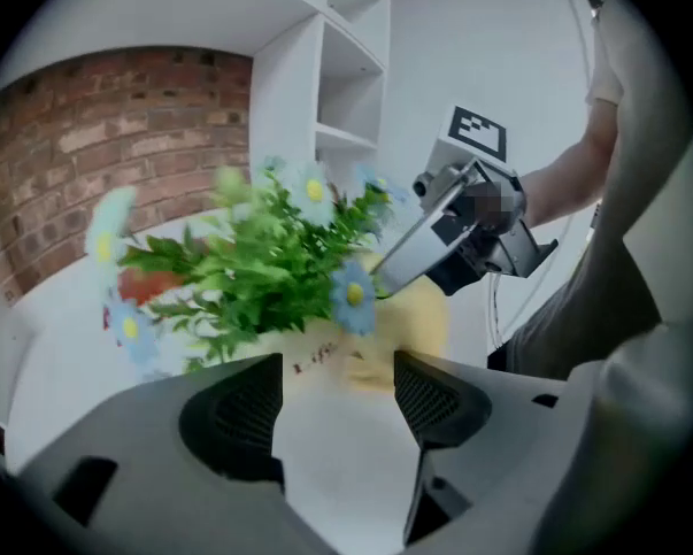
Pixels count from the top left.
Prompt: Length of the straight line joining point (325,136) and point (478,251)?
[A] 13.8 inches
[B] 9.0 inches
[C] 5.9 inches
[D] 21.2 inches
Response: A

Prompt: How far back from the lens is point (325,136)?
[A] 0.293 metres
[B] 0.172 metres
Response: A

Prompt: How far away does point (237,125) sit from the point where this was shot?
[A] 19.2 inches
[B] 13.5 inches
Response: B

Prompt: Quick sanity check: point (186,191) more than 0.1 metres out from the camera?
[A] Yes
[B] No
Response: A

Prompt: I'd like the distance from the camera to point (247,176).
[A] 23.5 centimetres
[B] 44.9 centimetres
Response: B

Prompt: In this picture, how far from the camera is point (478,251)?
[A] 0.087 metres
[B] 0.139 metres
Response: B

